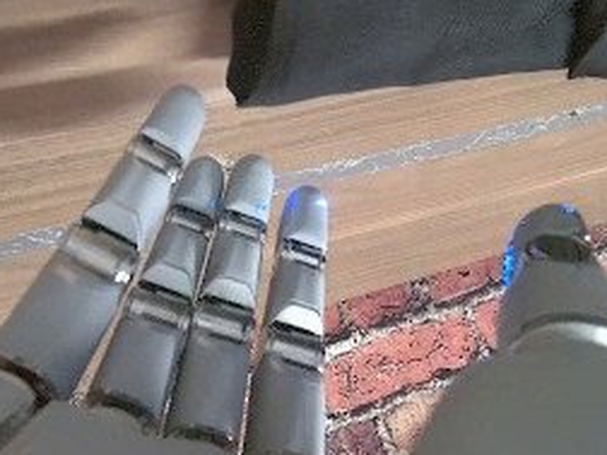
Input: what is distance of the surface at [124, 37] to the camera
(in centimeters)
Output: 18.1 cm
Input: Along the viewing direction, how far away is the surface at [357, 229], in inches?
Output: 16.2 in
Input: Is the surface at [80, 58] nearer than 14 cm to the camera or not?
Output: nope
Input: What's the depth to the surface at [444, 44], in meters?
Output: 0.205 m
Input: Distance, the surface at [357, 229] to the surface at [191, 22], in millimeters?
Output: 246 mm
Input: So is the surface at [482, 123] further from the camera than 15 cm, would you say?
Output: yep
